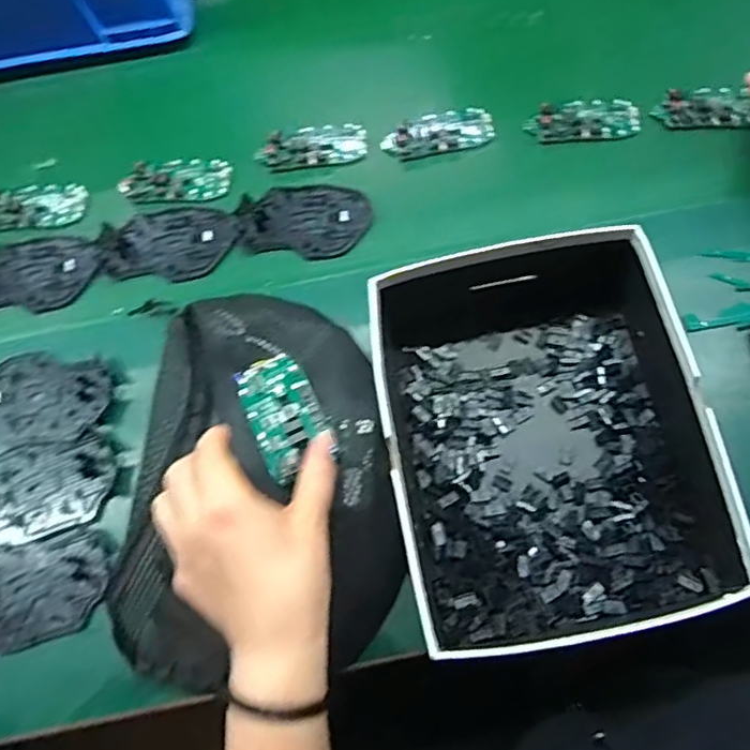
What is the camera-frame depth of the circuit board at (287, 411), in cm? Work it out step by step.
Edges: (244, 369), (291, 485)
True size across the line of sight ≈ 8.5 cm
Size in pixels = √((291 − 244)² + (485 − 369)²) = 125 px
Focal length ≈ 630 px
Depth = focal length × true size / size in pixels = 630 × 8.5 / 125 = 42.8 cm
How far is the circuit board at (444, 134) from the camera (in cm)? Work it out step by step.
Edges: (380, 143), (494, 125)
True size across the line of sight ≈ 10.6 cm
Size in pixels = √((494 − 380)² + (143 − 125)²) = 115 px
Depth = focal length × true size / size in pixels = 630 × 10.6 / 115 = 58.1 cm
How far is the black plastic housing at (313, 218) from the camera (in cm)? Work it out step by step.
Edges: (236, 216), (374, 216)
True size across the line of sight ≈ 12.1 cm
Size in pixels = 374 − 236 = 138 px
Depth = focal length × true size / size in pixels = 630 × 12.1 / 138 = 55.2 cm
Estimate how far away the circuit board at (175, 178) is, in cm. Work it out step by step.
Edges: (118, 183), (232, 180)
True size across the line of sight ≈ 10.4 cm
Size in pixels = √((232 − 118)² + (183 − 180)²) = 114 px
Depth = focal length × true size / size in pixels = 630 × 10.4 / 114 = 57.5 cm
